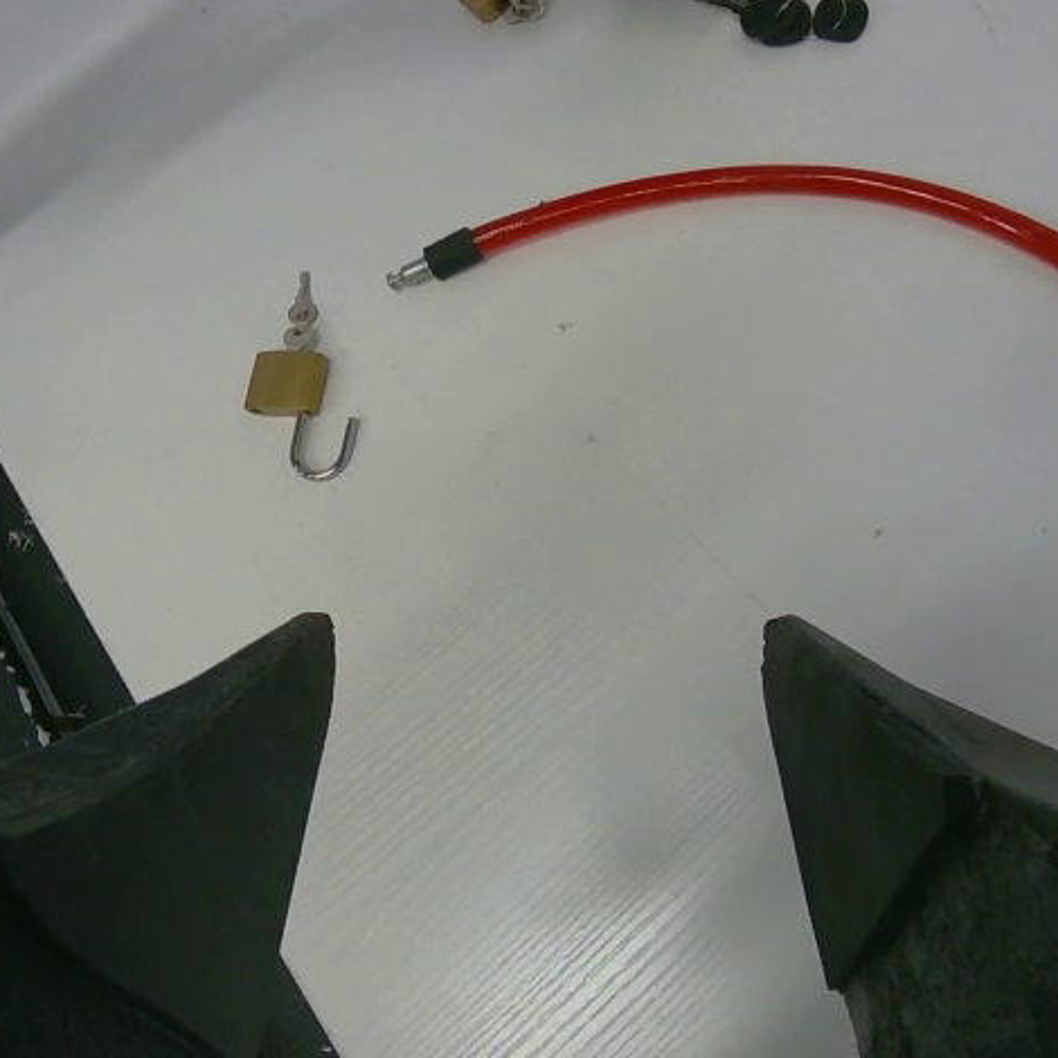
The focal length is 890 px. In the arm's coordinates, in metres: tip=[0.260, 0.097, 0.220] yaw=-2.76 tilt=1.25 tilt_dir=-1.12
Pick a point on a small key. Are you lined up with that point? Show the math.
Small key: pixel (773, 16)
Where the gripper would land if lowered straight down: (671, 770)
Error right in the image ≈ 0.071 m
Error up in the image ≈ 0.367 m
Image right, in the arm's axes = (cos(yaw), sin(yaw)) = (cos(-2.76), sin(-2.76)) = (-0.928, -0.372)
Image up, in the arm's axes = (-sin(yaw), cos(yaw)) = (0.372, -0.928)
Move = error right × image right + error up × image up = 0.071 × (-0.928, -0.372) + 0.367 × (0.372, -0.928) = (0.071, -0.367) m
Goal = tip + move = (0.260, 0.097) + (0.071, -0.367) = (0.331, -0.270) m
Length of the move = √(0.071² + (-0.367)²) = 0.374 m
Lined up (within 0.02 m)? 0.374 ≥ 0.02, so no
